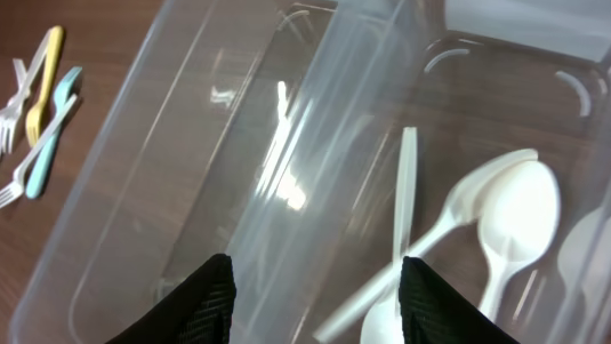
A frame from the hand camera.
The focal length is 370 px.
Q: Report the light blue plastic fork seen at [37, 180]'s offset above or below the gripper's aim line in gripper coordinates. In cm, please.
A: Down by 14.2 cm
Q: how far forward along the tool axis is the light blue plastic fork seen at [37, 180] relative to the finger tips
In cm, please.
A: About 27.7 cm
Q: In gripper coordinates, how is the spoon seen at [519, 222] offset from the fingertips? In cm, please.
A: Right by 11.1 cm; down by 5.6 cm; forward by 9.4 cm
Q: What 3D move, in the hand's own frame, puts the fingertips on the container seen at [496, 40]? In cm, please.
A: Right by 11.3 cm; up by 3.0 cm; forward by 16.7 cm
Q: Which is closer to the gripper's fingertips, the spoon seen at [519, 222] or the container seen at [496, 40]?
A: The spoon
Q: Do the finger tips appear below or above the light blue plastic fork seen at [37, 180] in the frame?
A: Below
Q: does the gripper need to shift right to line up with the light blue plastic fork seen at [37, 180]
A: No
